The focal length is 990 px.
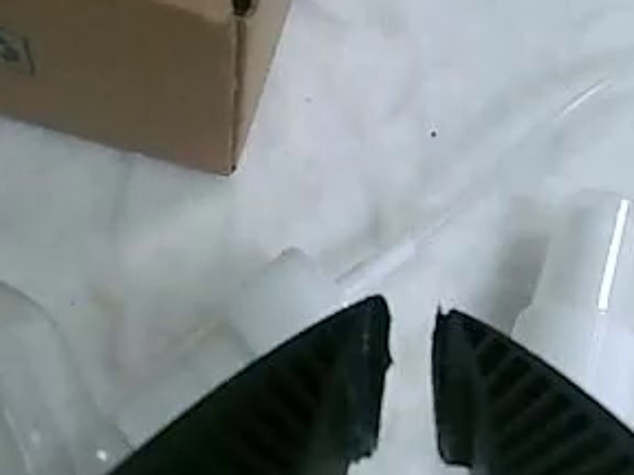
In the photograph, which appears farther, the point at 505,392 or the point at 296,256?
the point at 296,256

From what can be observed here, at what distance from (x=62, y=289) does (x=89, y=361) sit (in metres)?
0.01

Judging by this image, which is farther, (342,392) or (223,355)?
(223,355)

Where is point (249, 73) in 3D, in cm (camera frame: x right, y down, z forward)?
(-1.1, -2.8, 17.2)

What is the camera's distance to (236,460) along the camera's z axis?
0.350 feet

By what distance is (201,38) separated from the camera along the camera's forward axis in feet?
0.50

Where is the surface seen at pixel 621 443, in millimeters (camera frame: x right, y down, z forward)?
(33, 22, 105)

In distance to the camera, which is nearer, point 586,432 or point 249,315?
point 586,432

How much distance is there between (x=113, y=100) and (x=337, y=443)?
0.08 meters

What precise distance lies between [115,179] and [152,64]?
1.43 inches

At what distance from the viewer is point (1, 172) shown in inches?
7.62

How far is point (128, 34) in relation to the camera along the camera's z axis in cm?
15.8

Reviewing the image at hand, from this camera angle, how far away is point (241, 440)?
4.32 inches

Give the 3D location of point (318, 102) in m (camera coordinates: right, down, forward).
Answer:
(0.000, -0.028, 0.205)

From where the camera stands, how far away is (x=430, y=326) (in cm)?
18.7

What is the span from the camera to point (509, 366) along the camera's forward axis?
0.12 metres

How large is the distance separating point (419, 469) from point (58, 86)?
91 millimetres

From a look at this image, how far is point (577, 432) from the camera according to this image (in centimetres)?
10.8

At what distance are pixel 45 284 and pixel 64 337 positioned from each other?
11 mm

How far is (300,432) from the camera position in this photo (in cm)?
11.2

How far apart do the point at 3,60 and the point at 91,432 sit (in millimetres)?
64
